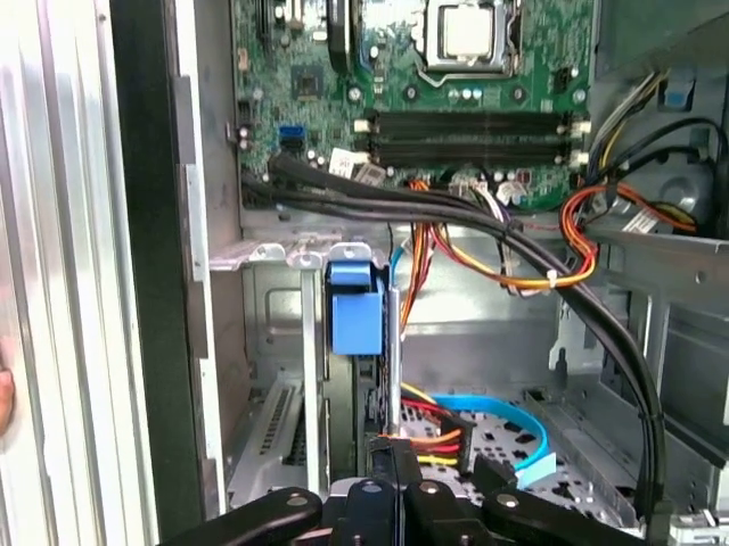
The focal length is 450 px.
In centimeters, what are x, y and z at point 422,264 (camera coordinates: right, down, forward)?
(3.5, -0.8, 27.9)

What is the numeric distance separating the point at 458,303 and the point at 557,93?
0.17m

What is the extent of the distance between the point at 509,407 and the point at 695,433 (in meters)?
0.10

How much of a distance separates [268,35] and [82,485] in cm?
38.4

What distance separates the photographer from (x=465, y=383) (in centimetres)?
36.9

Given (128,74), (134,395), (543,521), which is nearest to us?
(543,521)

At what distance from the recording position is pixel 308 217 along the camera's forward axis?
0.33 metres

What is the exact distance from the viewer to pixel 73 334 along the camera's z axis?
0.35 metres

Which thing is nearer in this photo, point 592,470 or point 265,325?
point 592,470

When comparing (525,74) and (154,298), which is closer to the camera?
(154,298)

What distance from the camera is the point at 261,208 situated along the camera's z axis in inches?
12.92

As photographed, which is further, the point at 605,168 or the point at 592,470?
the point at 605,168

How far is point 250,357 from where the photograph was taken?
0.35 metres

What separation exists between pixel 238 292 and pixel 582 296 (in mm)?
231

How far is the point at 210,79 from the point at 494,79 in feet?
0.62

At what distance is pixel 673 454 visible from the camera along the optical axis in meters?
0.23

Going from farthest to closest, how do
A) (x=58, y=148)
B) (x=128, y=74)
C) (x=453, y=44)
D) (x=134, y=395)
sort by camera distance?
(x=134, y=395) → (x=58, y=148) → (x=453, y=44) → (x=128, y=74)

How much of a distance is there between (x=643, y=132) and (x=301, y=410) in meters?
0.32

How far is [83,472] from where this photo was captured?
370mm

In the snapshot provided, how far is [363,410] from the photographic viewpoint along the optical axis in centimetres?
20.5

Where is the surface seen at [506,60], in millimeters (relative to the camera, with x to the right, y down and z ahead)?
(98, -151, 310)

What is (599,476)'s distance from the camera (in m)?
0.25

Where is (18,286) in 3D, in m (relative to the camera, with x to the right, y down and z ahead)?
(-0.269, 0.006, 0.346)
